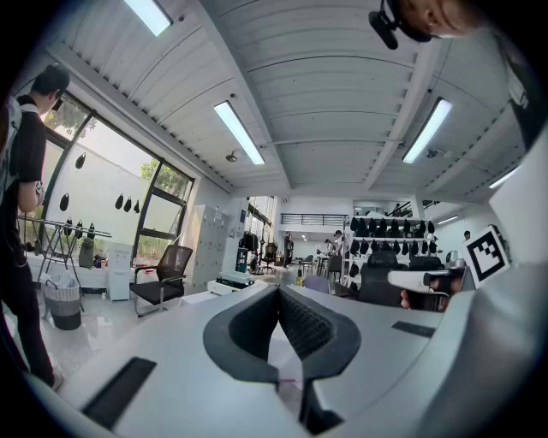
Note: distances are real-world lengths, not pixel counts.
* **distance pixel x=300, y=217 to pixel x=367, y=266:** 14.2 feet
* **Euclidean pixel x=337, y=215–pixel x=317, y=165:** 10.5 feet
* **pixel x=337, y=215 z-depth:** 16.9 feet
* **pixel x=317, y=165 depth:** 8.5 feet
* **dist pixel x=271, y=257 to pixel x=247, y=202:** 7.7 feet
* **depth to pixel x=300, y=217:** 18.2 feet
* **less depth (pixel x=247, y=202 vs pixel x=367, y=266):** pixel x=367, y=266
